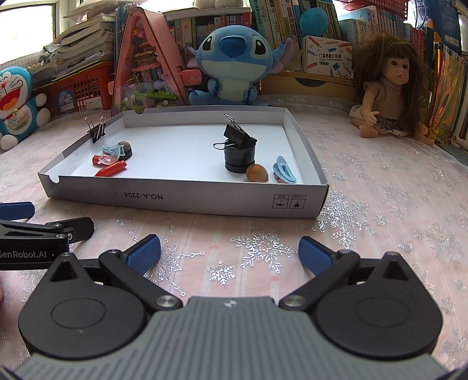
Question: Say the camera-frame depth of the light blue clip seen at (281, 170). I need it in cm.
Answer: 21.7 centimetres.

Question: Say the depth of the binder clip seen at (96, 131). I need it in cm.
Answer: 28.5 centimetres.

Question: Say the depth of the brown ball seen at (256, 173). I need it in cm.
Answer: 21.3 centimetres.

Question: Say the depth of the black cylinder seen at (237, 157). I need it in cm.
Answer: 22.6 centimetres.

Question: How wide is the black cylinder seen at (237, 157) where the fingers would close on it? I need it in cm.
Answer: It's about 3.1 centimetres across.

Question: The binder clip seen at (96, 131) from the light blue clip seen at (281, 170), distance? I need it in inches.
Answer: About 10.9 inches apart.

